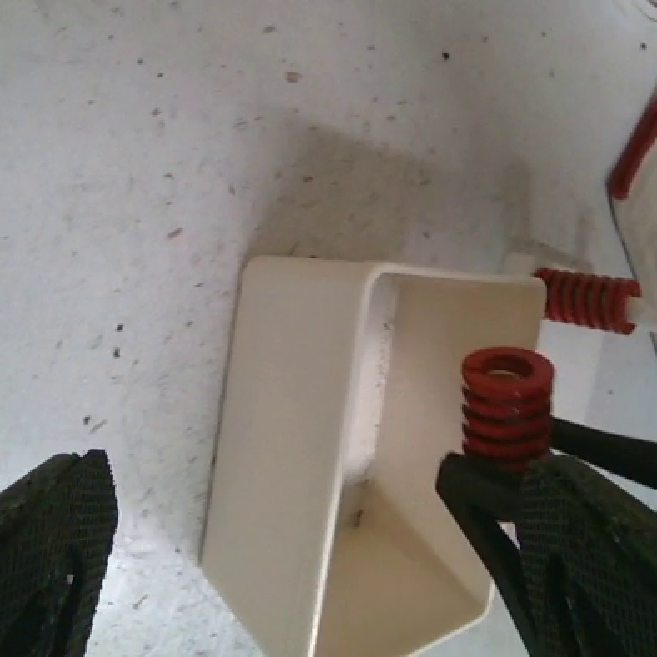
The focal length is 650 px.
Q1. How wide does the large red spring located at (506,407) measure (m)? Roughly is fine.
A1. about 0.03 m

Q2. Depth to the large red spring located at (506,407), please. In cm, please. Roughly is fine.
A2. about 20 cm

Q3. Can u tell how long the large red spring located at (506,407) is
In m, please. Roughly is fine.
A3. about 0.04 m

